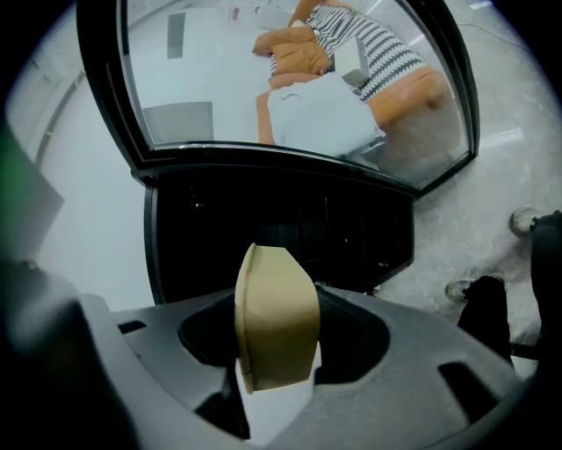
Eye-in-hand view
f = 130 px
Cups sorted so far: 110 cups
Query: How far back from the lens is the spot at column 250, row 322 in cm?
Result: approx. 6.1 cm
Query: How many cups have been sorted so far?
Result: 110 cups
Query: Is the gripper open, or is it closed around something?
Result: It is closed around a tan, cup-shaped object.
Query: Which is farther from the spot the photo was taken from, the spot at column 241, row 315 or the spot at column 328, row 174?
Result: the spot at column 328, row 174
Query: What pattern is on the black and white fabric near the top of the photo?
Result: Stripes
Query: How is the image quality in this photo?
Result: The picture is a bit soft and blurry, with dark corners from the wide-angle lens.
